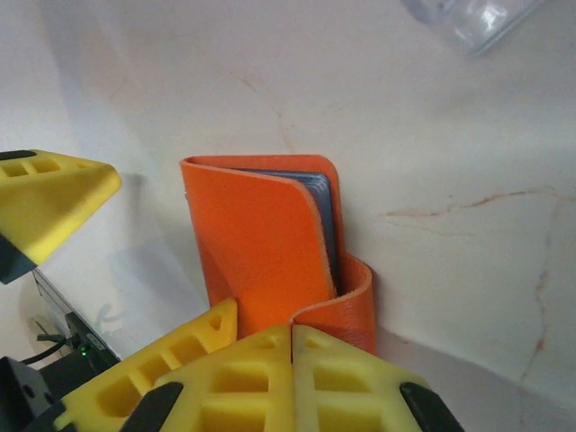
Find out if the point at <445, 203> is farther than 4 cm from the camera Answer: yes
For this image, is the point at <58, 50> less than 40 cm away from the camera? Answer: yes
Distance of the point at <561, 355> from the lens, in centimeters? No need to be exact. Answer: approx. 8 cm
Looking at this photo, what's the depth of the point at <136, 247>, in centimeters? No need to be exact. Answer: approx. 23 cm
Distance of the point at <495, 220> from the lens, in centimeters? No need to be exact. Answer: approx. 8 cm
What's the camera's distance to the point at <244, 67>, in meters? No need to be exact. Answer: approx. 0.11 m
